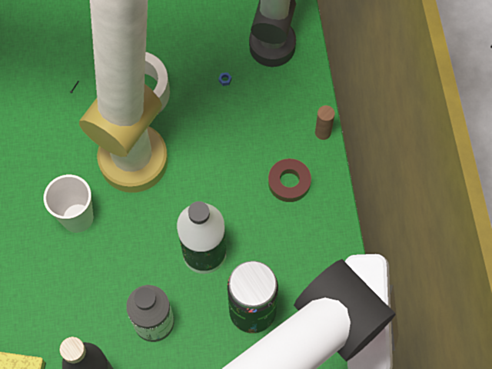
distance from camera to the cylinder at pixel [324, 122], in m?
The camera sees the cylinder at pixel [324, 122] at a depth of 1.52 meters.
Quick one: depth of the cup at pixel [70, 202], in m?
The distance from the camera to the cup at pixel [70, 202] is 1.53 meters.
How far would I have to move to get from the jar at pixel [252, 297] to the bottle at pixel [150, 313] in a straight line, in m?
In the real scene, the jar at pixel [252, 297] and the bottle at pixel [150, 313] are separated by 0.15 meters, point to point.
Say which is more distant from the camera: the jar at pixel [252, 297] or the spot at [19, 100].
Of the pair the jar at pixel [252, 297] and the spot at [19, 100], the one farther out is the spot at [19, 100].
how far is the cup at pixel [70, 202] from the cylinder at pixel [324, 122] in real life
Report lengths in m.
As the crow flies, the cylinder at pixel [324, 122] to the cup at pixel [70, 202] is 0.43 meters.
Tell me the distance from the viewpoint to the bottle at pixel [150, 313]. Report lengths in m.
The camera's distance to the bottle at pixel [150, 313] comes out to 1.35 meters.
